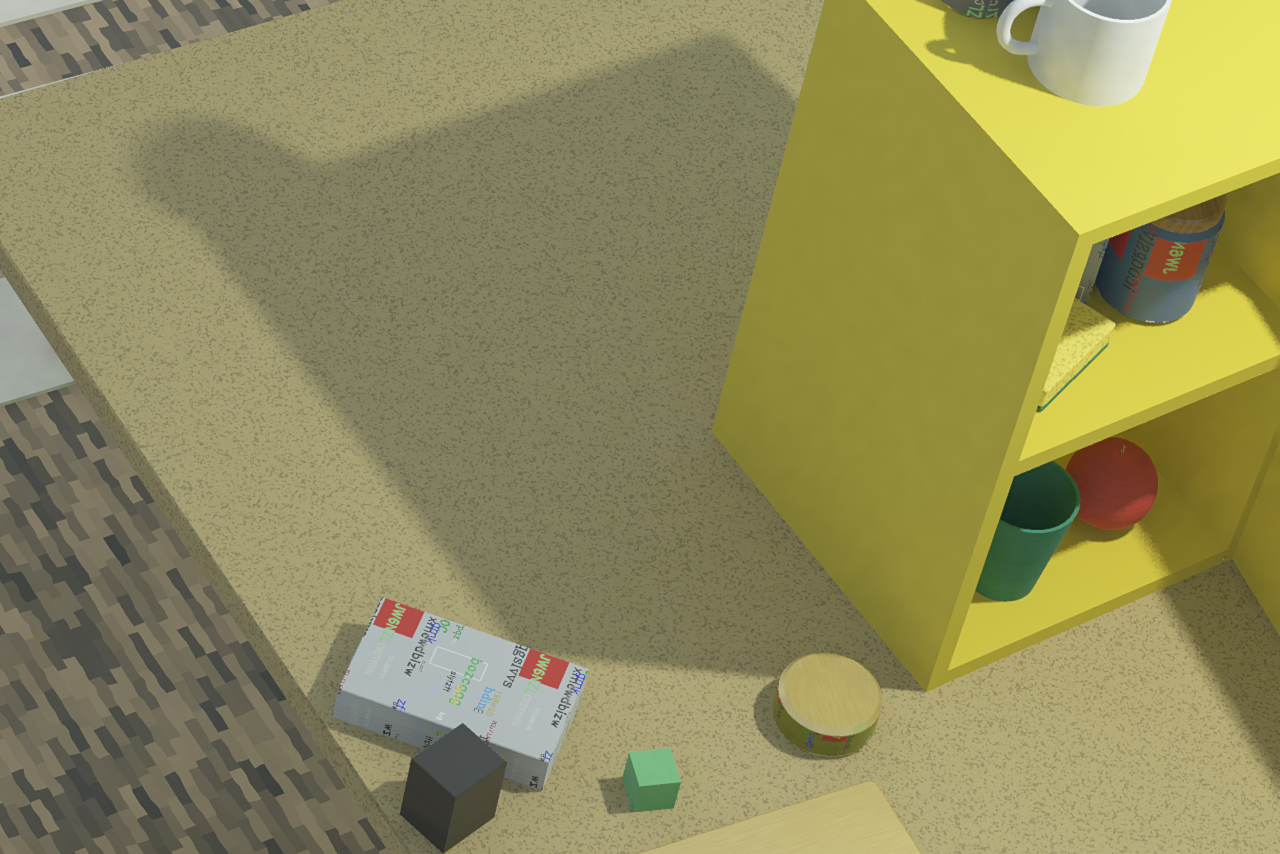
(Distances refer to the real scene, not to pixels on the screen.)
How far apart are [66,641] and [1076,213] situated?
1.533m

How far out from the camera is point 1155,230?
3475 millimetres

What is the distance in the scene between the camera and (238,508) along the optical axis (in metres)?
3.626

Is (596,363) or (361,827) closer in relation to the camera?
(596,363)

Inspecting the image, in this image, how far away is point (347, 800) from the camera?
435.7 cm

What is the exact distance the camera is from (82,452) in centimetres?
460.4

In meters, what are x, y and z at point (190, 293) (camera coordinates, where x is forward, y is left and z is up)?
(3.779, 0.382, 0.114)

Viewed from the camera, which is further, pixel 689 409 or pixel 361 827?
pixel 361 827

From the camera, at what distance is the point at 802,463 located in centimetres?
366.1

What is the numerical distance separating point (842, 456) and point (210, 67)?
29.27 inches

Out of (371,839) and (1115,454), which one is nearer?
(1115,454)

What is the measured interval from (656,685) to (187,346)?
0.508m

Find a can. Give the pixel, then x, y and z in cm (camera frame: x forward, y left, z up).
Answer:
(827, 704), at (354.2, -15.0, -22.1)

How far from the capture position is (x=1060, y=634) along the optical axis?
3681mm

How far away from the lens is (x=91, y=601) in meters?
4.473

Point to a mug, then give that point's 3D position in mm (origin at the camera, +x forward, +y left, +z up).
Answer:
[1089, 46], at (3282, -332, 281)

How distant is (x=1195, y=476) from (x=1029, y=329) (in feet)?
1.594

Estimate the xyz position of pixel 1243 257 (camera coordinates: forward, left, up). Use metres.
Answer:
(3.603, -0.490, 0.138)

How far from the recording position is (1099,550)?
372.7cm
